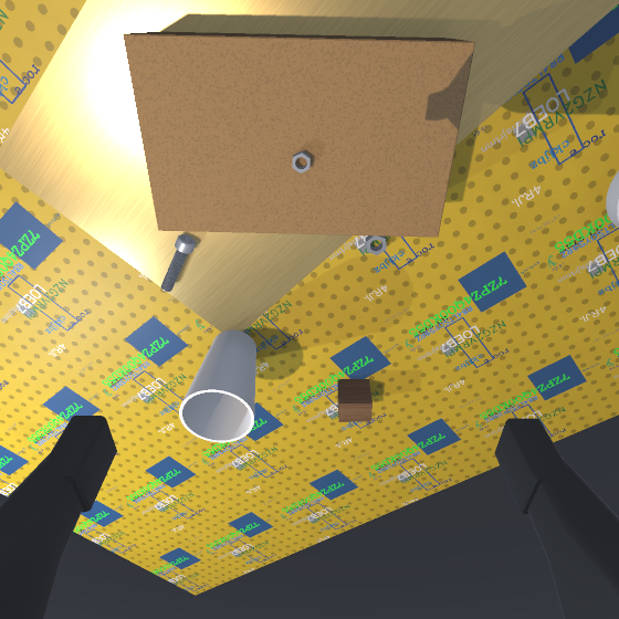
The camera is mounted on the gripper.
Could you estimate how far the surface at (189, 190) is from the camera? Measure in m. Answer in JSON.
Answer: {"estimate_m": 0.342}
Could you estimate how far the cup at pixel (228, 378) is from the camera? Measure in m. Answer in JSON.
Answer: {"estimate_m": 0.429}
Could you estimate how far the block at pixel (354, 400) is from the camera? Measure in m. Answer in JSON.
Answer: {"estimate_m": 0.518}
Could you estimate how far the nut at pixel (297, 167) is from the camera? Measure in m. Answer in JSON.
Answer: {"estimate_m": 0.326}
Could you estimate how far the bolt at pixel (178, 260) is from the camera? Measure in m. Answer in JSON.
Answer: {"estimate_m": 0.445}
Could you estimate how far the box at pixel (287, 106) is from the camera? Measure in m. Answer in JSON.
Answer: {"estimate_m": 0.308}
